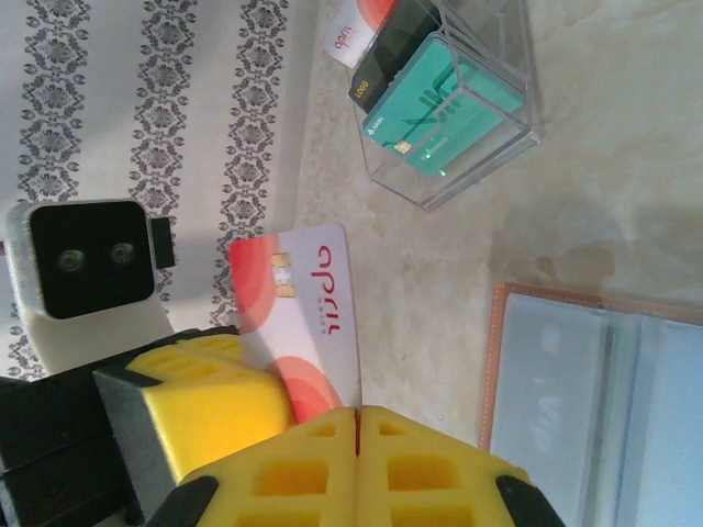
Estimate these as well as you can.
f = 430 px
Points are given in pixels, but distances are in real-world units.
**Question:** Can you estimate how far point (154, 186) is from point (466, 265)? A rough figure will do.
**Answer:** 55 centimeters

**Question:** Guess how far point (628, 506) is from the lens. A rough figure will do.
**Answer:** 15 centimeters

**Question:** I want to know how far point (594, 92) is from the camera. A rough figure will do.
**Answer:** 18 centimeters

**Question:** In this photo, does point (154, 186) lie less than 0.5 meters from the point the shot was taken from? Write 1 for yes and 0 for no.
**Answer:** 0

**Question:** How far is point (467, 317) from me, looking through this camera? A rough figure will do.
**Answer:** 25 centimeters

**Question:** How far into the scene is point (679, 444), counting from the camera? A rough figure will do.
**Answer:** 13 centimeters

